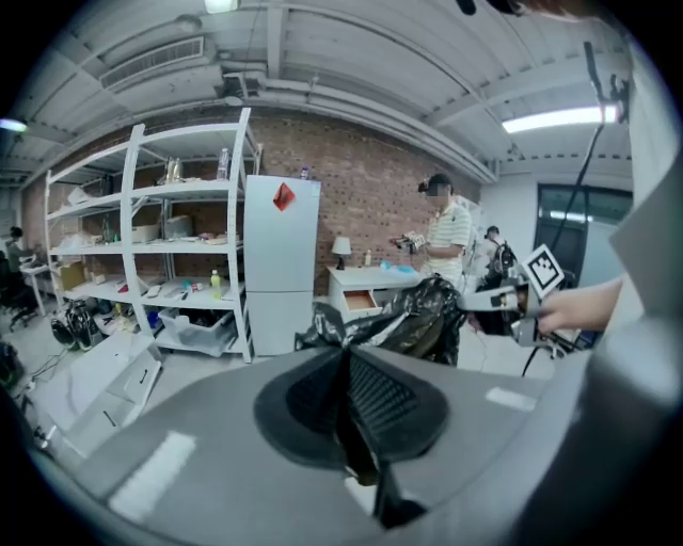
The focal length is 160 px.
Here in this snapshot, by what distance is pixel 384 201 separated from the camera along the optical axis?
2.027 meters

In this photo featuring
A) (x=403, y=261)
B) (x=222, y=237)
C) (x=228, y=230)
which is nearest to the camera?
(x=228, y=230)

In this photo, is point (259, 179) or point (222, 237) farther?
point (222, 237)

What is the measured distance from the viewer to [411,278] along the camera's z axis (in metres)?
1.817

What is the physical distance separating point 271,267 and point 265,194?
1.720 feet

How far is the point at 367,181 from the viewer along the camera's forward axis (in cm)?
187.6

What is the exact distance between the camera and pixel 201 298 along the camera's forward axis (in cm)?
102.0

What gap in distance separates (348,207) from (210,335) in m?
1.874

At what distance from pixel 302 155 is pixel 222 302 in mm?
1660

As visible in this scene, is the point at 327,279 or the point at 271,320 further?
the point at 327,279

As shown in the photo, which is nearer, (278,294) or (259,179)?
(259,179)

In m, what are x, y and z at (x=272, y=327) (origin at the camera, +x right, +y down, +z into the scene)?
(-0.617, 0.506, 1.258)

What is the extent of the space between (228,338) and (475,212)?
4.008m

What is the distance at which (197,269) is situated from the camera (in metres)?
1.409

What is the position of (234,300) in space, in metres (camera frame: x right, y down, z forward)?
(-0.824, 0.234, 1.047)

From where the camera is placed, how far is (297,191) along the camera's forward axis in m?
1.060

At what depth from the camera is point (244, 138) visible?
933 mm

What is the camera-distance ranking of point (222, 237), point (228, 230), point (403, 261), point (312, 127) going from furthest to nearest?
point (403, 261) → point (312, 127) → point (222, 237) → point (228, 230)

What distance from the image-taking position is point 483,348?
64.71 inches

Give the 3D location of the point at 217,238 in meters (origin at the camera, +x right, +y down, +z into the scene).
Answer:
(-1.007, -0.241, 1.061)

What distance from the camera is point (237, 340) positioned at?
1213 millimetres

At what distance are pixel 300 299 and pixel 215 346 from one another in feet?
2.658

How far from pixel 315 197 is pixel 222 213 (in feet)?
3.641
